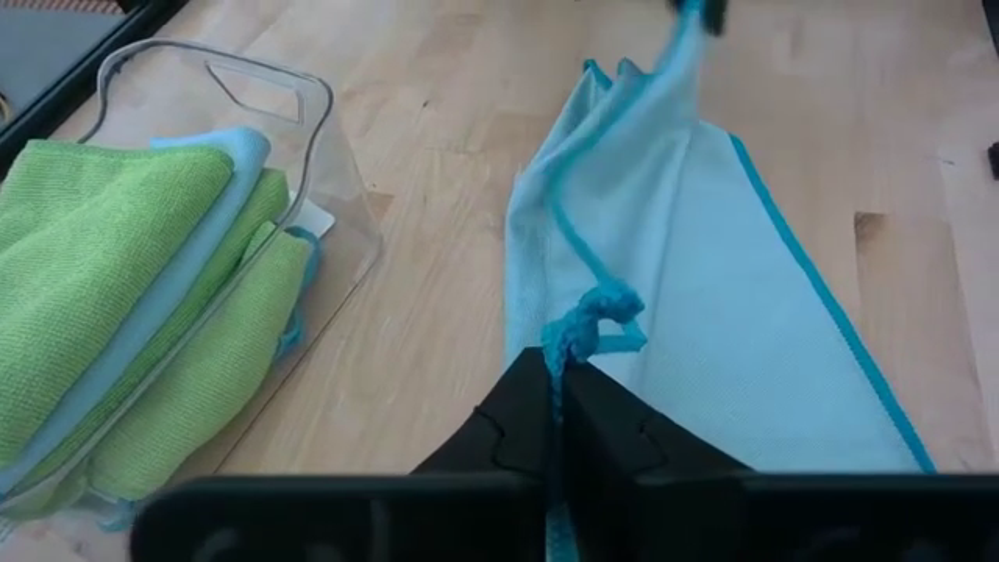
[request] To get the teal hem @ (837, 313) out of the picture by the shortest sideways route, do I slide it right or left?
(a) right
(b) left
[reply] (a)
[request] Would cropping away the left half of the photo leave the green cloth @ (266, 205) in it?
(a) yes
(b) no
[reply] (b)
